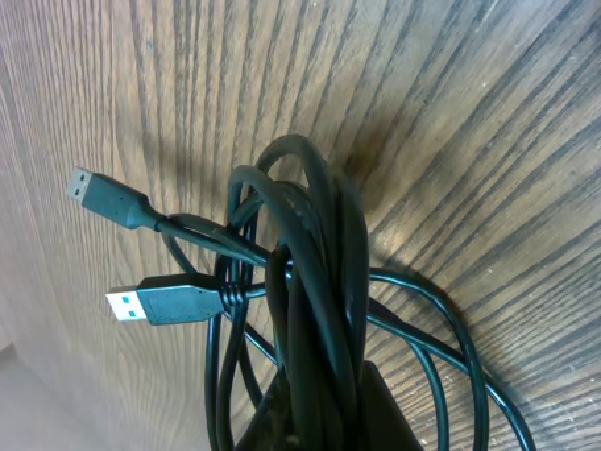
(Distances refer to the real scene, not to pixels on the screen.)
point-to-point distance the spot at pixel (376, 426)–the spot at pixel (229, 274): 97 millimetres.
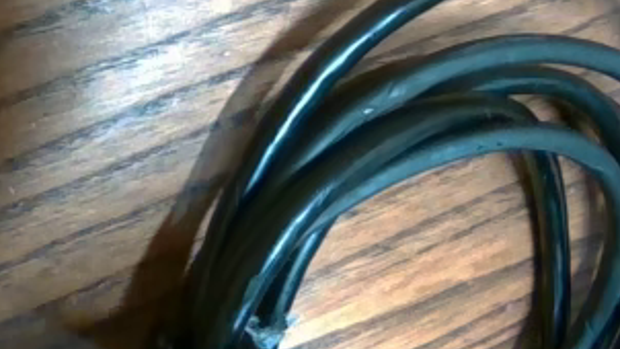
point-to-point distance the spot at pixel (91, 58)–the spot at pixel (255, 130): 26 millimetres.
